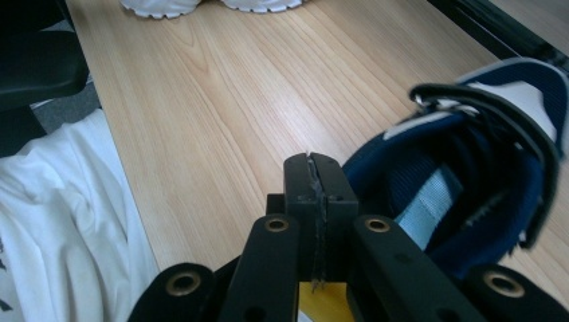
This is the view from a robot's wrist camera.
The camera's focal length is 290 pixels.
How far into the scene is the spot at (568, 242), counting from the camera?
18.3 centimetres

distance from camera to the spot at (565, 188)?
19.6 centimetres

Tell which is farther away: the spot at (487, 281) or the spot at (144, 256).
The spot at (144, 256)

